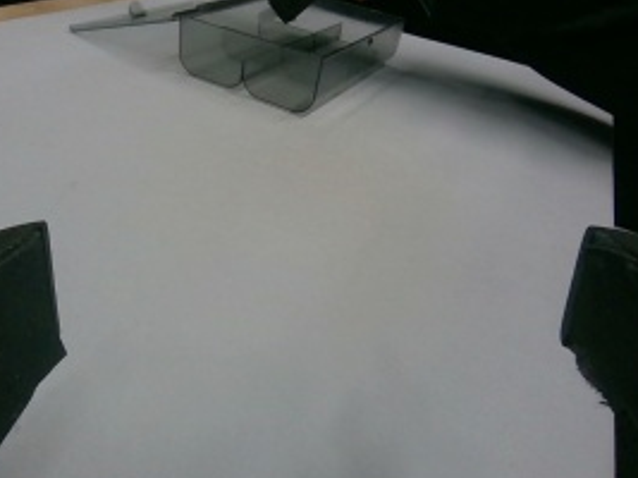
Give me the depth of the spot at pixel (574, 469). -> about 186mm
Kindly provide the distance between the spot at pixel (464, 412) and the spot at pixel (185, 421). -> about 99mm
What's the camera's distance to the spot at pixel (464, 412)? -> about 194mm
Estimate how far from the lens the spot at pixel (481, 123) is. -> about 426mm
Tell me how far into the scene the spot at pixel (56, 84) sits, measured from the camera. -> about 346mm
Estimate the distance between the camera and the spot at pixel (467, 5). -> about 422mm
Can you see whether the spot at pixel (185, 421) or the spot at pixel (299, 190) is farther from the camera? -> the spot at pixel (299, 190)
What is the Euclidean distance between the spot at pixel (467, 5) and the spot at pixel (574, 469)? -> about 355mm
